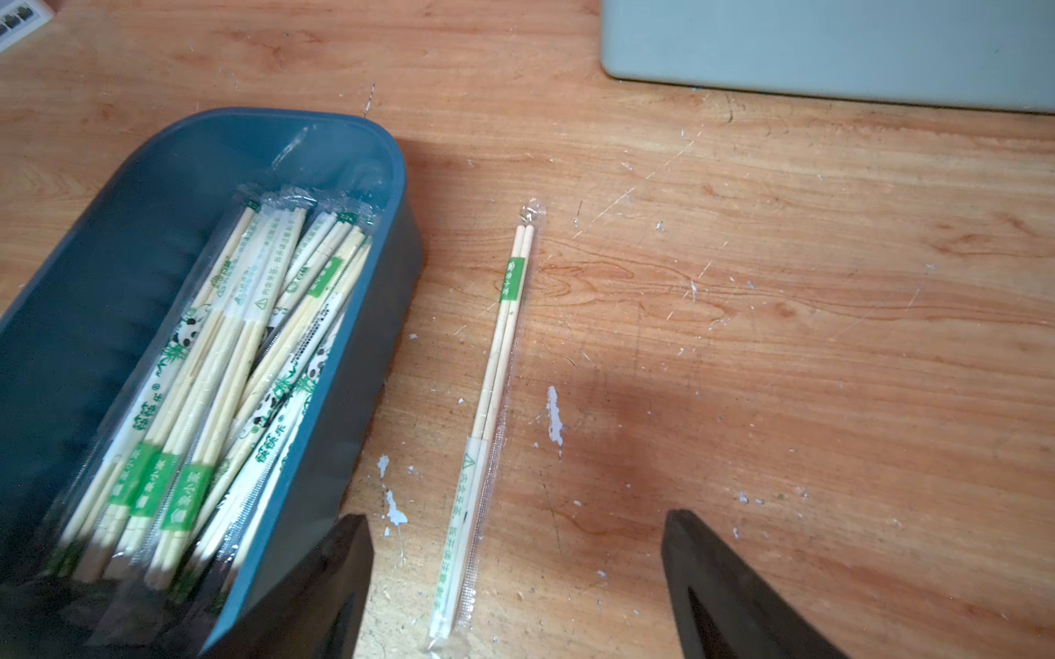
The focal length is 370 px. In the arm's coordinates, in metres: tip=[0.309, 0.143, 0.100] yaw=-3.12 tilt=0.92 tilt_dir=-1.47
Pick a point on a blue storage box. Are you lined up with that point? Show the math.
Blue storage box: pixel (82, 321)
Where the gripper would land if it went straight down: (537, 524)
Offset right in the picture ≈ -0.231 m
Offset up in the picture ≈ 0.086 m
Picture right, in the arm's axes = (cos(yaw), sin(yaw)) = (cos(-3.12), sin(-3.12)) = (-1.000, -0.022)
Picture up, in the arm's axes = (-sin(yaw), cos(yaw)) = (0.022, -1.000)
Move = offset right · picture right + offset up · picture up = -0.231 · (-1.000, -0.022) + 0.086 · (0.022, -1.000) = (0.233, -0.081) m
New position = tip + move = (0.309, 0.143) + (0.233, -0.081) = (0.542, 0.062) m
Distance to move = √(0.233² + (-0.081)²) = 0.247 m
Lined up (within 0.02 m)? 0.247 ≥ 0.02, so no
